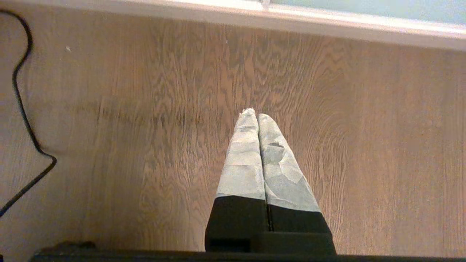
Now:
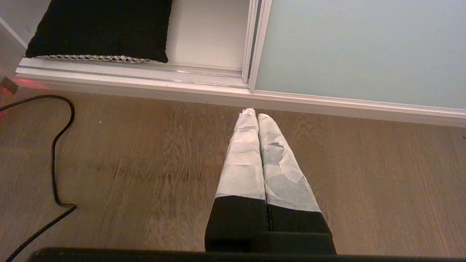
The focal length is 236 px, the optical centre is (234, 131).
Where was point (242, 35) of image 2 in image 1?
out of view
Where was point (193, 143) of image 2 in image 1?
[188, 78]
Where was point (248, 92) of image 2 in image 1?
[260, 7]
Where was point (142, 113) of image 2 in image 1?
[120, 36]
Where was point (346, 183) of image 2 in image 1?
[370, 129]
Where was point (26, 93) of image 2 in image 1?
out of view
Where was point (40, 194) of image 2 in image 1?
[17, 139]
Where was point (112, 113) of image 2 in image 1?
[81, 36]
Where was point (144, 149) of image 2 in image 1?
[128, 85]
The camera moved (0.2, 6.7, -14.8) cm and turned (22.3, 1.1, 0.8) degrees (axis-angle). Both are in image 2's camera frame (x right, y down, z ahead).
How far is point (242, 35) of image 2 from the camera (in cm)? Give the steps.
Match in image 1: out of view, so can't triangulate
Depth by eye ≈ 86.9 cm
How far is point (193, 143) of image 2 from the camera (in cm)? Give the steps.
Match in image 1: (188, 78)
Lens distortion: small
Corrected for the turn = (188, 78) rotated by (-22.3, -1.1, -0.8) degrees = (184, 172)
Shift in y = 172 - 143 = 29 px
Pixels from centre = 172 - 131 = 41 px
Depth = (focal length · move down - pixels from centre · move ahead) / shift = (236 · 6.7 - 41 · (-14.8)) / 29 = (1581.2 - (-606.8)) / 29 = 2188 / 29 = 75.4 cm
